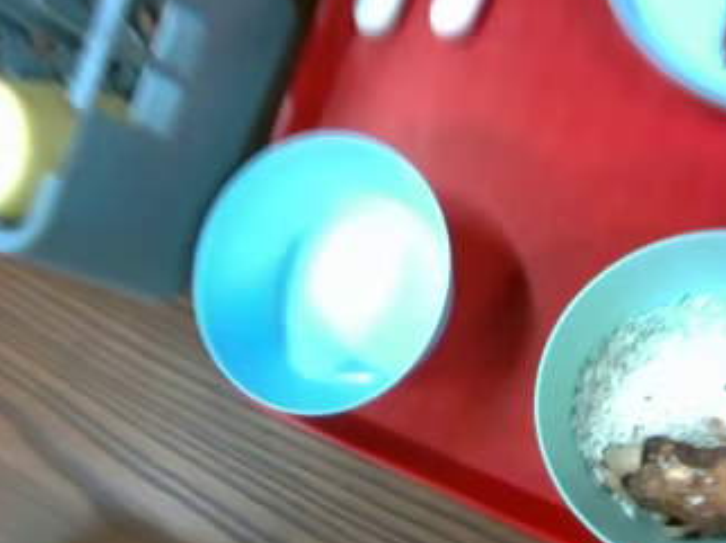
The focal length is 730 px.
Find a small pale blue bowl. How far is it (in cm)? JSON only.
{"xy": [310, 361], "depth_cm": 35.4}
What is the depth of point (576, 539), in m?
0.292
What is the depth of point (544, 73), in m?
0.322
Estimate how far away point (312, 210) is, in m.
0.347
